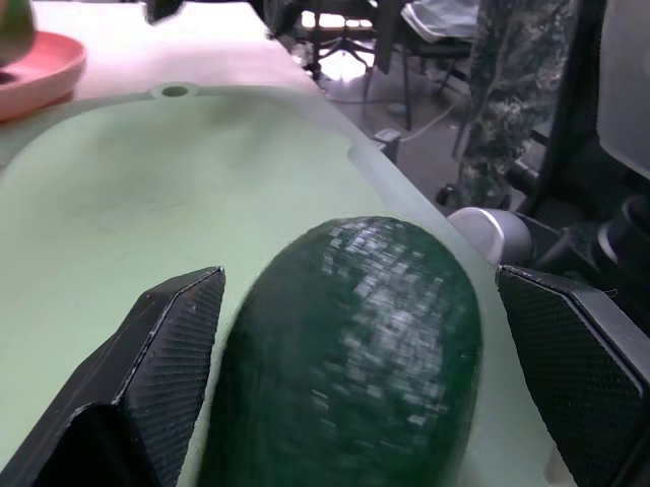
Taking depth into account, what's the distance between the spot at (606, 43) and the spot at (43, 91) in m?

0.328

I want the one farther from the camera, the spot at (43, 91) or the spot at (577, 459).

spot at (43, 91)

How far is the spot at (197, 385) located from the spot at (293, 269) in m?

0.031

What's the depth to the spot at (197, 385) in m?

0.081

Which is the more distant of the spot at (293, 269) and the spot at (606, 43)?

spot at (606, 43)

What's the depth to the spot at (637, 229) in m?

0.238

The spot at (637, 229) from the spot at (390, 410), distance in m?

0.252

